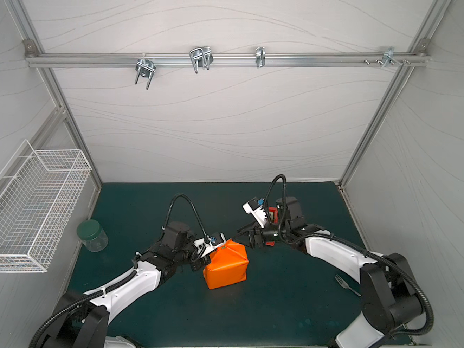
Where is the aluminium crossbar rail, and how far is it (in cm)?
(405, 59), 81.6 cm
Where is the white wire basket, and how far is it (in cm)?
(19, 223), 70.0 cm
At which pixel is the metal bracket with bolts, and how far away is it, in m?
(389, 57), 0.786 m
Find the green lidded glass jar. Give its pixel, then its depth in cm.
(95, 238), 94.0 cm
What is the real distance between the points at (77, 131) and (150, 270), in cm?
74.2
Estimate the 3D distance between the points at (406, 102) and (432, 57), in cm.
14.4
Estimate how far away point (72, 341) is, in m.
0.440
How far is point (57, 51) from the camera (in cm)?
82.3
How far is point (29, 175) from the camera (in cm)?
75.7
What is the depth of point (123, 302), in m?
0.507
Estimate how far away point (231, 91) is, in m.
0.923
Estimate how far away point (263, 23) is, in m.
0.772
